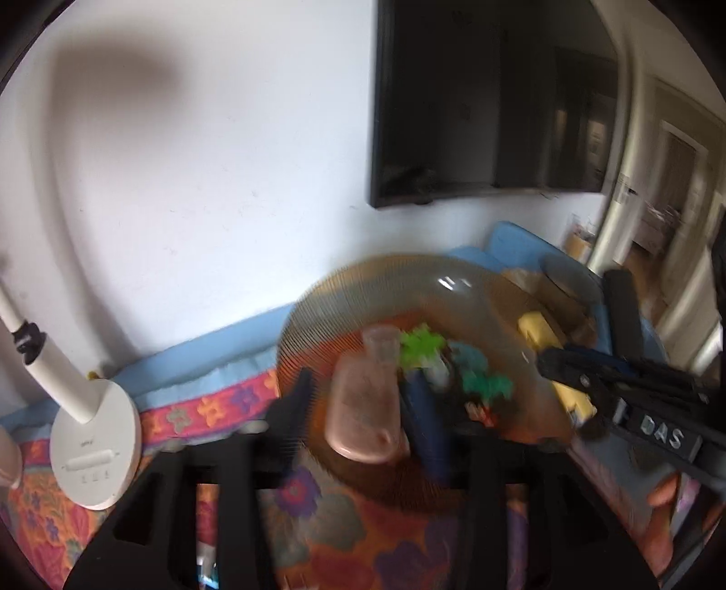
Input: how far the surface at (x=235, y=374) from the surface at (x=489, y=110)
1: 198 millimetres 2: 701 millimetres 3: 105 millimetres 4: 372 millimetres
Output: 4
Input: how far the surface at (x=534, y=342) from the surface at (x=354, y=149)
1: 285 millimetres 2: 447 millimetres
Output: 1
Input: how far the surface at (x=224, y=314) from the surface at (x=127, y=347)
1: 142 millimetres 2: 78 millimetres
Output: 1
